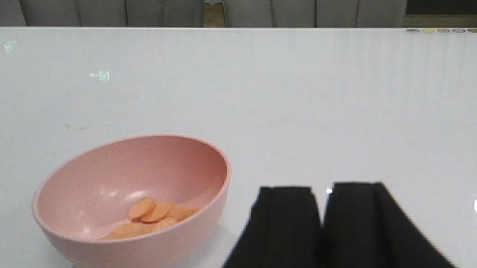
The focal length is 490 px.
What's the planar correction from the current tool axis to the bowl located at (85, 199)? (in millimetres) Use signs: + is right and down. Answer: [-180, 145]
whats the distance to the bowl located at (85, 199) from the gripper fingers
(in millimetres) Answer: 326
